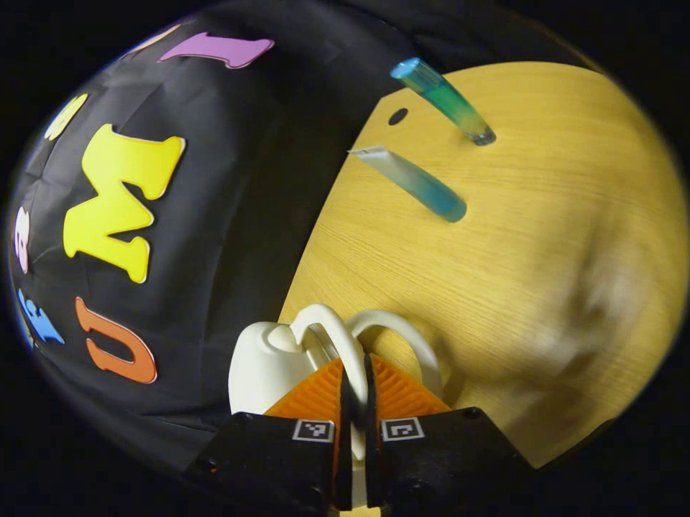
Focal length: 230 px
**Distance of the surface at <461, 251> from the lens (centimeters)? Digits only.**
20.6

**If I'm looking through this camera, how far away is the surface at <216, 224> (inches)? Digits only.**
15.6

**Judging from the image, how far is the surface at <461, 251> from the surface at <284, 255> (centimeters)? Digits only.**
41.3

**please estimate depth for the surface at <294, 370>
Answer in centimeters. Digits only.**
14.2

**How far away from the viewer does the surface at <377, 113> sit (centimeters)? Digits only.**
49.2

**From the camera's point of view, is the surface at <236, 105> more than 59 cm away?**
No.

